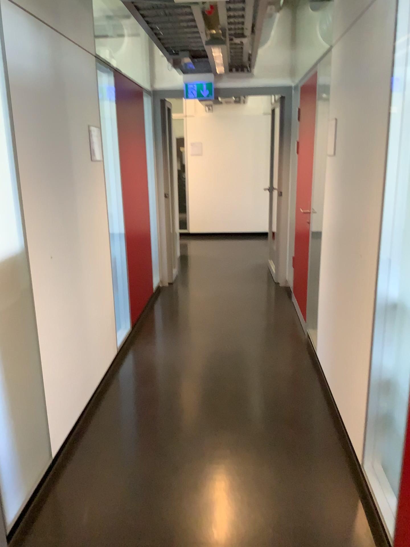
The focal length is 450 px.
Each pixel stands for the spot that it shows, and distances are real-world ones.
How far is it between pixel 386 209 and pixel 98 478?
1809 millimetres

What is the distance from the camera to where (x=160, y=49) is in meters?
3.52

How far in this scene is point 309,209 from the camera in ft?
12.0

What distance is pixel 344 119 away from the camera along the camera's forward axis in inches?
92.4

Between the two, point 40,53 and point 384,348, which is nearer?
point 384,348

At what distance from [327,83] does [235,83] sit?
214 centimetres

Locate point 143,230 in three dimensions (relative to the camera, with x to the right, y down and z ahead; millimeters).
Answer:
(-621, -373, 4621)

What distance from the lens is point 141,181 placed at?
4473 millimetres

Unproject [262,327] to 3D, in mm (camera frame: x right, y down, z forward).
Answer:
(522, 529, 4047)

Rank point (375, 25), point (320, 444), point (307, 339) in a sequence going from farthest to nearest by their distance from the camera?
point (307, 339), point (320, 444), point (375, 25)

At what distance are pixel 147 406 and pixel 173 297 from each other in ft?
7.11

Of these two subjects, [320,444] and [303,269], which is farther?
[303,269]

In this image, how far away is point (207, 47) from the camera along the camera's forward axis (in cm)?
352

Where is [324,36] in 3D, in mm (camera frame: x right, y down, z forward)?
(749, -1436, 2824)

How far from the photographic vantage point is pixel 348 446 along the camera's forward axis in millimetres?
2258

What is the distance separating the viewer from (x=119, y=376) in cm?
321

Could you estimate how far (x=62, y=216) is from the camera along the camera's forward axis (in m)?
2.41

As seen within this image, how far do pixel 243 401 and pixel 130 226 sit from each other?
1.91 meters

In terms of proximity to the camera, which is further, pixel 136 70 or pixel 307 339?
pixel 136 70

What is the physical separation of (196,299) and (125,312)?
3.54ft

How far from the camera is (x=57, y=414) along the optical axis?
2.34m

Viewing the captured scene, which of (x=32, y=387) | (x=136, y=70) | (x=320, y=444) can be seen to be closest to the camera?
(x=32, y=387)

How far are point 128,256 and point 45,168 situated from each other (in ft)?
5.90
